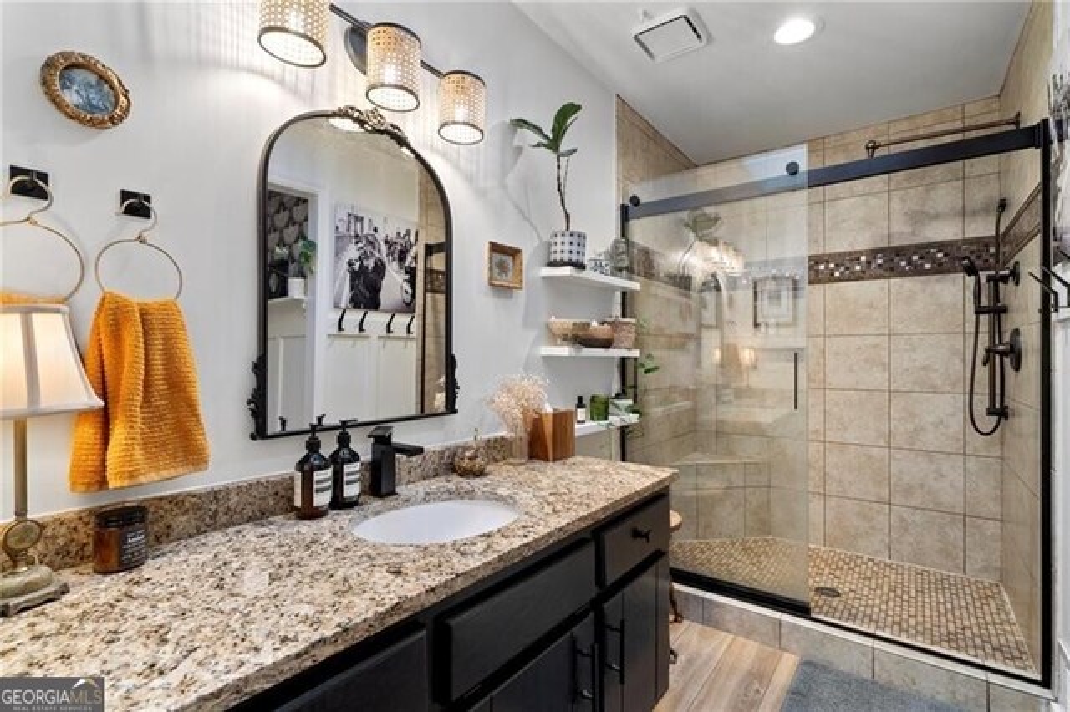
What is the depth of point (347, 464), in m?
1.30
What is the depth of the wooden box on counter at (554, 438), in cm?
189.2
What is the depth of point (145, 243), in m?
1.05
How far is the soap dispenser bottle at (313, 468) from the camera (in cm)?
121.0
